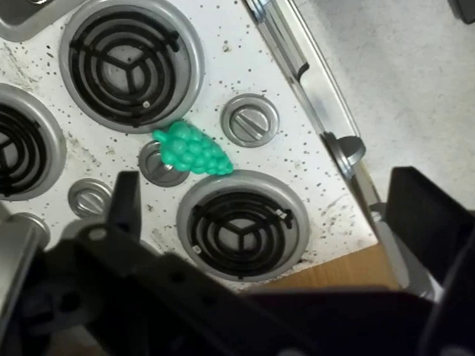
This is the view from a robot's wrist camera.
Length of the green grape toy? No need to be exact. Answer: around 3 in
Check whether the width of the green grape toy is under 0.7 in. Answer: no
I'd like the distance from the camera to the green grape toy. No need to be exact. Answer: around 17 in
